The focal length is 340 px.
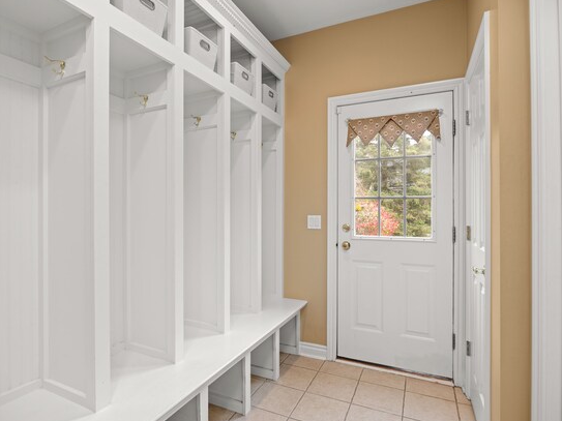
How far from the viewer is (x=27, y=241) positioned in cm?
141

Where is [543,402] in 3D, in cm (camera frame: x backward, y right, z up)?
(-132, 99, -73)

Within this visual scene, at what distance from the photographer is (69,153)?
1351mm

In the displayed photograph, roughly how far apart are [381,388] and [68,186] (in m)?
2.28

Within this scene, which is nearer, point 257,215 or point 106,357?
point 106,357

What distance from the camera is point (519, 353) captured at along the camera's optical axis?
142 cm

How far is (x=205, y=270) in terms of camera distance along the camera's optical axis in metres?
2.15

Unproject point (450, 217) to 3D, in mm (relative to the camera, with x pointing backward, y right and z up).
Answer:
(-2479, 1212, -52)

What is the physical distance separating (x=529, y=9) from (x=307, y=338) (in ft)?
8.30

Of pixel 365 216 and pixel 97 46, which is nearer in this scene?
pixel 97 46

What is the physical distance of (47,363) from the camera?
1.42 metres

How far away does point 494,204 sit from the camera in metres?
1.55

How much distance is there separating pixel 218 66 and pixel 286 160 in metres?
1.09

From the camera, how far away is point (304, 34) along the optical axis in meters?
2.93

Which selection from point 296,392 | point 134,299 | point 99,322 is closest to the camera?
point 99,322

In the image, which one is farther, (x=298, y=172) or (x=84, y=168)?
(x=298, y=172)

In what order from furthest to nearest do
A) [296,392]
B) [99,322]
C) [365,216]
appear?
[365,216], [296,392], [99,322]

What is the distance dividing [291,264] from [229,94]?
153 centimetres

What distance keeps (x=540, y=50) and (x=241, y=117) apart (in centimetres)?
173

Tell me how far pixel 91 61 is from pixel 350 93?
2004 millimetres

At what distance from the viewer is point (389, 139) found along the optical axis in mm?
2600

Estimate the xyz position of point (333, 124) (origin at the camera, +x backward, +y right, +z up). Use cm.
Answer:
(-279, 43, 71)

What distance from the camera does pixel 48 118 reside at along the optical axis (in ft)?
4.71
